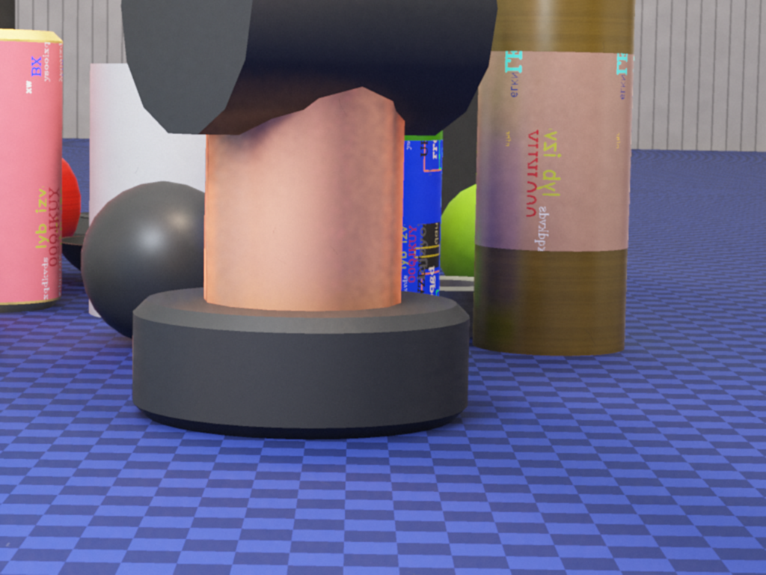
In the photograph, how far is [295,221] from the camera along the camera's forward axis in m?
0.595

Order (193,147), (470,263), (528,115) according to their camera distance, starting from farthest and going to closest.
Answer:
1. (470,263)
2. (193,147)
3. (528,115)

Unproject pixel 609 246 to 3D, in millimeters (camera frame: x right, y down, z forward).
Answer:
(87, -16, 783)

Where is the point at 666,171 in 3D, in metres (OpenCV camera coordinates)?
(0.367, -0.150, 2.652)

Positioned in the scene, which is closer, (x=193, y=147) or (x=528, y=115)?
(x=528, y=115)

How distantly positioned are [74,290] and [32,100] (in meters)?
0.134

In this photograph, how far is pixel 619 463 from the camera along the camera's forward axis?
0.555 meters

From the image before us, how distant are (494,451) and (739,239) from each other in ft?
2.934

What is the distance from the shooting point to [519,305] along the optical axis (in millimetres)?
781

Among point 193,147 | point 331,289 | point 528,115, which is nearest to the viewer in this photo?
point 331,289

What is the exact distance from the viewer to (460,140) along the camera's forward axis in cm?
128.9

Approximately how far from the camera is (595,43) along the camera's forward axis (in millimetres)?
770

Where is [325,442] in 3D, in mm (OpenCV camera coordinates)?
(-16, 44, 580)

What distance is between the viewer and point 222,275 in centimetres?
60.8

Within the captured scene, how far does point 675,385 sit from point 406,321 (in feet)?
0.495

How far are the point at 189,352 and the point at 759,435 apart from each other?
0.558 ft

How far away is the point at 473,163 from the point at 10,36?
0.459 meters

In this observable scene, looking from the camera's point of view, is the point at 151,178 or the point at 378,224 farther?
the point at 151,178

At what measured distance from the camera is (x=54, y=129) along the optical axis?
0.897m

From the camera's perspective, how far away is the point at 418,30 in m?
0.597

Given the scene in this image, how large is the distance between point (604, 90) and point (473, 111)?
20.21 inches

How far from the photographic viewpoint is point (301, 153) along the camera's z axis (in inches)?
23.35

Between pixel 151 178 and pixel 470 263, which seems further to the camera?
pixel 470 263
